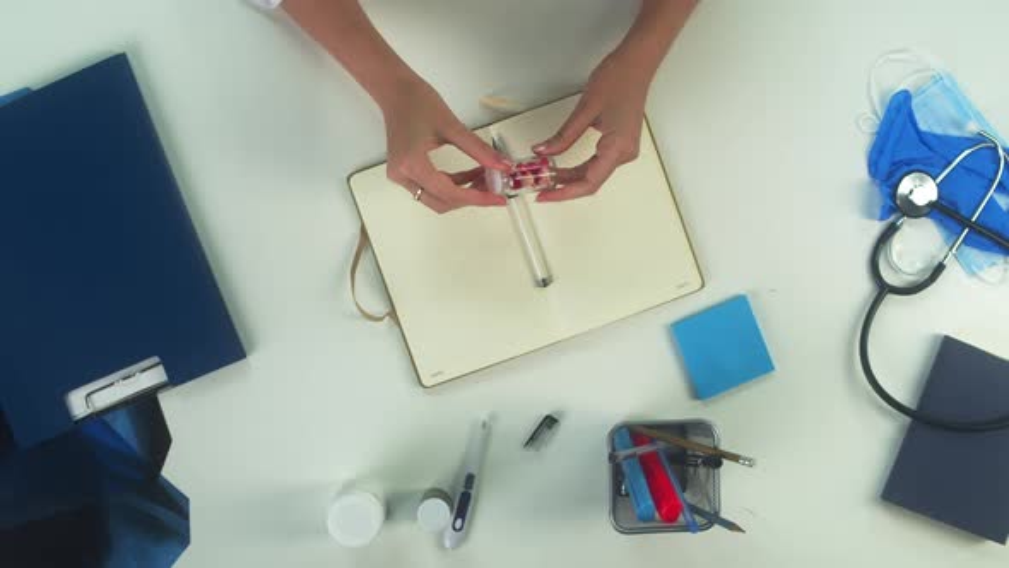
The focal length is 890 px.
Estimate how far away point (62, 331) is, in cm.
79.7
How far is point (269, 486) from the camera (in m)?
0.841
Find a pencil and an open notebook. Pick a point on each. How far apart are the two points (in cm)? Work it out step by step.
Pencil: pixel (695, 445), depth ≈ 75.4 cm
Open notebook: pixel (489, 269), depth ≈ 82.8 cm
Offset across the image ≈ 23.0 cm
Depth offset = 82.8 - 75.4 = 7.4 cm
Straight-line distance = √(offset across the image² + depth offset²) = √(23.0² + 7.4²) = 24.2 cm
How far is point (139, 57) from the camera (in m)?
0.825
